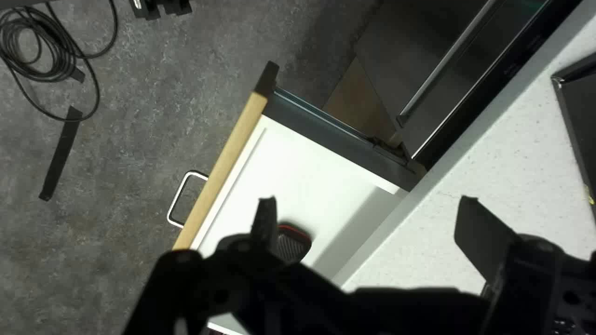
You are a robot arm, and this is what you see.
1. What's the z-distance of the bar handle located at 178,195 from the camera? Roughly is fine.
0.53 meters.
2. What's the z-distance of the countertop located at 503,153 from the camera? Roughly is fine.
0.34 meters.
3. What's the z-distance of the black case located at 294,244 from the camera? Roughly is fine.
0.57 meters.
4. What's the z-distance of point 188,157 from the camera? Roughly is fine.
1.34 meters.
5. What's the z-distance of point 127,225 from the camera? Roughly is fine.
1.53 meters.
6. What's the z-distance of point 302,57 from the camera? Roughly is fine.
1.15 meters.
